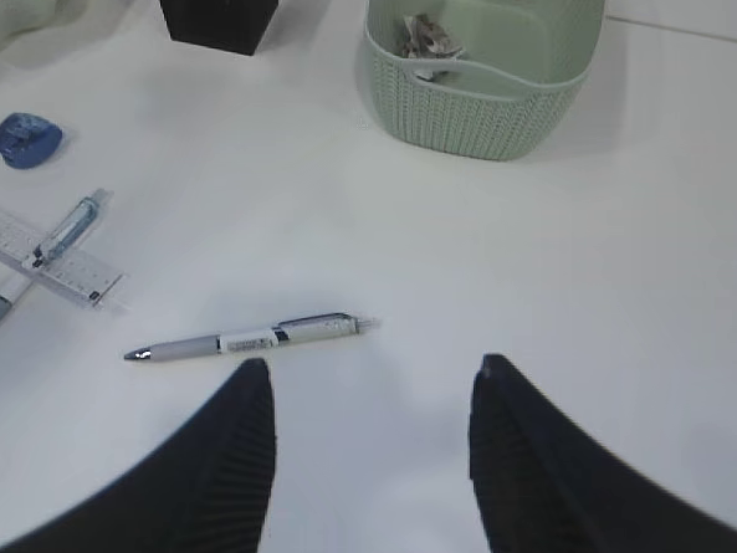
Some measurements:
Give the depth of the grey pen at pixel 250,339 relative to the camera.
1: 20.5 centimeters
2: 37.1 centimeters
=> 2: 37.1 centimeters
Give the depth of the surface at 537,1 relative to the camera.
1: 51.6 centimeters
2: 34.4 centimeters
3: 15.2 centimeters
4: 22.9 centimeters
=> 1: 51.6 centimeters
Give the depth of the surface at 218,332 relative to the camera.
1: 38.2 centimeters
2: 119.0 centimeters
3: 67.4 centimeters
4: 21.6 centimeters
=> 1: 38.2 centimeters
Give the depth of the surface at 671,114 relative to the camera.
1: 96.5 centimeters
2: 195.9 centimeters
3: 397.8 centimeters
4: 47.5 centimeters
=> 4: 47.5 centimeters
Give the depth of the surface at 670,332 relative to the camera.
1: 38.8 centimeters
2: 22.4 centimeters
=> 1: 38.8 centimeters
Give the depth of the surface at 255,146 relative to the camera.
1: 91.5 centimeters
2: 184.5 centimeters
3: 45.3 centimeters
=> 3: 45.3 centimeters
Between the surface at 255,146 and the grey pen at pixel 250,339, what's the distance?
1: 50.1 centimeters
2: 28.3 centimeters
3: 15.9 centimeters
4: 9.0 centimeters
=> 3: 15.9 centimeters
